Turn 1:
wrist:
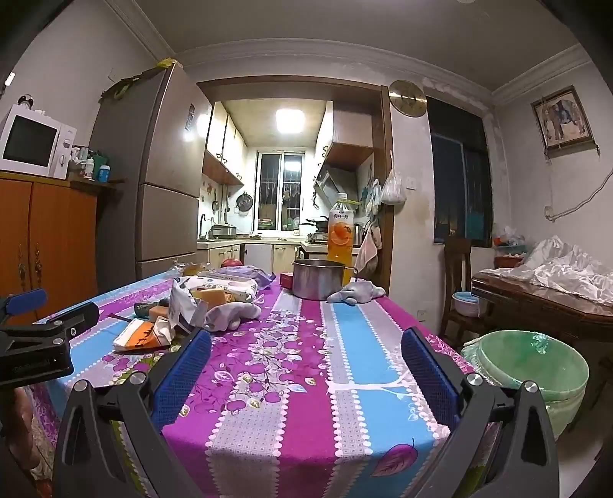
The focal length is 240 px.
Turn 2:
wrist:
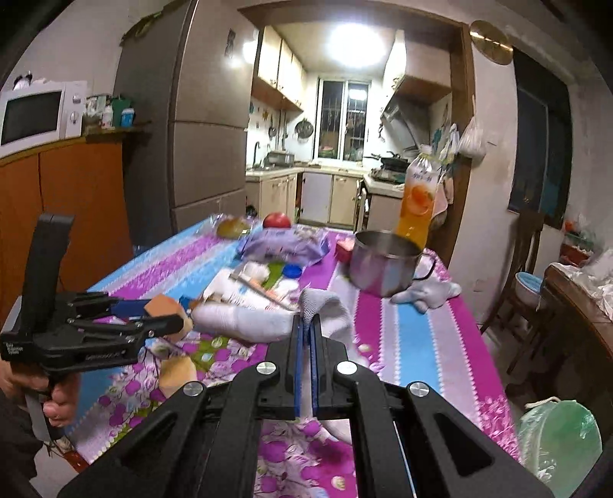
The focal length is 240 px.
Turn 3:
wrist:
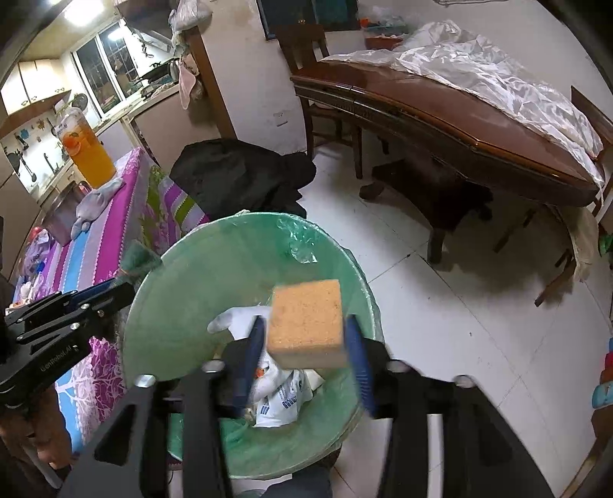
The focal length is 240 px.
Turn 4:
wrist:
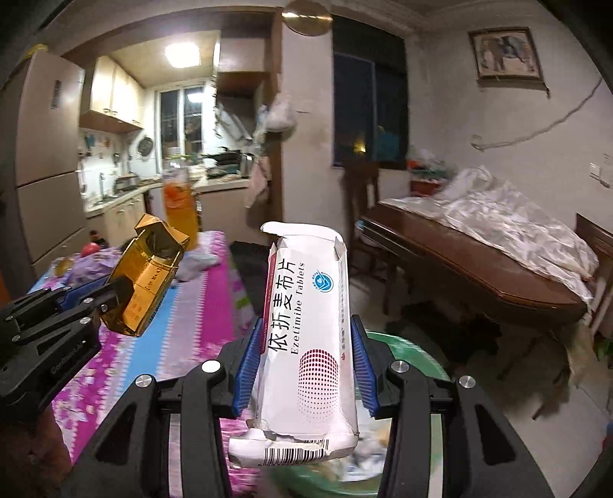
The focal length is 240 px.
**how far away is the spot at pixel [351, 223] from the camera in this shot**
Around 61.2 inches.

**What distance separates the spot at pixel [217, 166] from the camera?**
Roughly 79.5 inches.

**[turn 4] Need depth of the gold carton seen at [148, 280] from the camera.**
Estimated at 6.1 inches.

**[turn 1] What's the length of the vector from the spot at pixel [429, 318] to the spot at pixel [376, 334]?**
~61.4 inches

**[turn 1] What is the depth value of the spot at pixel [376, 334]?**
That's 15.0 inches.

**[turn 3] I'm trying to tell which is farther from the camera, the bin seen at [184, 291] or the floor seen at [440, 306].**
The floor, by depth.

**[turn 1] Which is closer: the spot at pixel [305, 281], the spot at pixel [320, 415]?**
The spot at pixel [320, 415], by the look of it.

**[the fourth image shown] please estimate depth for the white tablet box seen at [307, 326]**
That's 4.3 inches.

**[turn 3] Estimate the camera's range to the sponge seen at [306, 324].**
Roughly 4.3 inches from the viewpoint.

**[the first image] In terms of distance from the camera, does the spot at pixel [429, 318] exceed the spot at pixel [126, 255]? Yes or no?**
Yes.

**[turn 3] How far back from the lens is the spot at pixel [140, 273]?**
6.2 inches, roughly.

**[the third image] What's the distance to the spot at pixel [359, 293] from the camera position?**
Around 6.8 inches.

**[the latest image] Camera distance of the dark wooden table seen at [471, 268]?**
It's about 18.6 inches away.

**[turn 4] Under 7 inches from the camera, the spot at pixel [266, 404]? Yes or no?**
Yes.

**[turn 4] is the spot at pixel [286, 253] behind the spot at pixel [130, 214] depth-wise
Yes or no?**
No.

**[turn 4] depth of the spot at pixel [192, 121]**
Close to 108.1 inches.

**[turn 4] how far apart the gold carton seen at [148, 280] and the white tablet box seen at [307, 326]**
5.3 inches or so.

